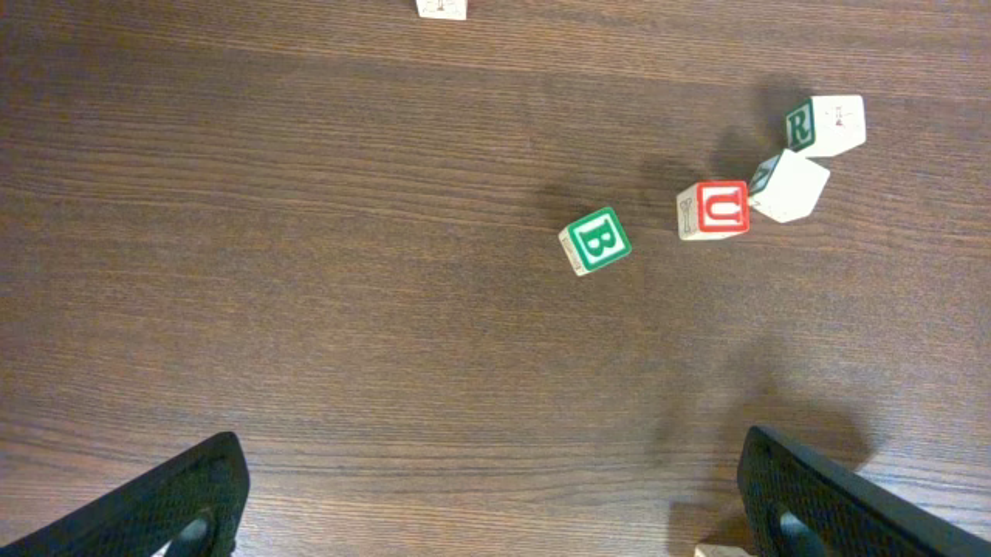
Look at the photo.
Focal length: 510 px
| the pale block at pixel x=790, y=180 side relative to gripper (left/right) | right |
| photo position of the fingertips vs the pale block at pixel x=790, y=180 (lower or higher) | lower |
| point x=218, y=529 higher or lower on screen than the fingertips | lower |
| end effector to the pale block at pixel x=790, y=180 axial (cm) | 22.2 |
